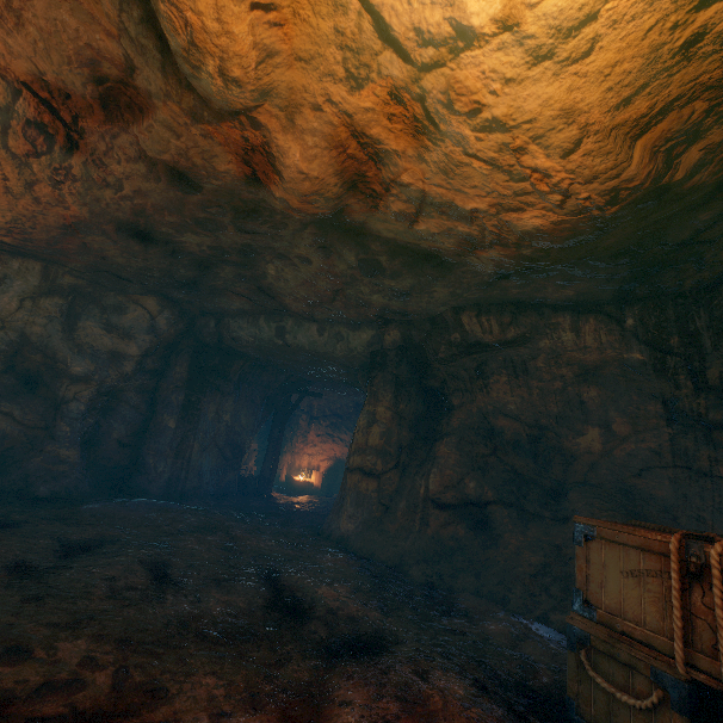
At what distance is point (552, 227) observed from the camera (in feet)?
12.8

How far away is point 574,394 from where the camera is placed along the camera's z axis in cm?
763

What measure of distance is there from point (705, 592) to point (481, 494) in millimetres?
4921

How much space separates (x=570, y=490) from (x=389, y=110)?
729 cm

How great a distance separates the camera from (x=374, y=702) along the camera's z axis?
9.98 feet

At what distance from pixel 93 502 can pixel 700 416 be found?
11.0m

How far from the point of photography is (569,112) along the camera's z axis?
109 inches

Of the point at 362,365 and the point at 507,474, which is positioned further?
the point at 362,365

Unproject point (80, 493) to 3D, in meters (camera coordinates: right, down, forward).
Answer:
(-6.52, 3.05, 8.78)

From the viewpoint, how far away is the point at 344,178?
13.8ft

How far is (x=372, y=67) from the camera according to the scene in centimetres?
305

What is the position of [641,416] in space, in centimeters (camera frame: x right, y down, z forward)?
(504, 100, 701)

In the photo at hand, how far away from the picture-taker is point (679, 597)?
9.54 feet

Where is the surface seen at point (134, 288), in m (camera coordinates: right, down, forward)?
(-5.25, -1.69, 8.66)

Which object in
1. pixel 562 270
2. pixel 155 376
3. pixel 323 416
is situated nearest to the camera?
pixel 562 270

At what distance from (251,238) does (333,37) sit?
12.2ft

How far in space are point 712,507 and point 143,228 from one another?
10035mm

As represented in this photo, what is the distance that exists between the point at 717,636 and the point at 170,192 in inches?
272

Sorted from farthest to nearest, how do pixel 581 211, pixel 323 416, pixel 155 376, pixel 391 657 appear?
pixel 323 416 → pixel 155 376 → pixel 391 657 → pixel 581 211

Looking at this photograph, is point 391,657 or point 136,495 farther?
point 136,495

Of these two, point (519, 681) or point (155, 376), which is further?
point (155, 376)

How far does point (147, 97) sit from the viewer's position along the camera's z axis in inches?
146

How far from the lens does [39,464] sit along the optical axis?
827 cm
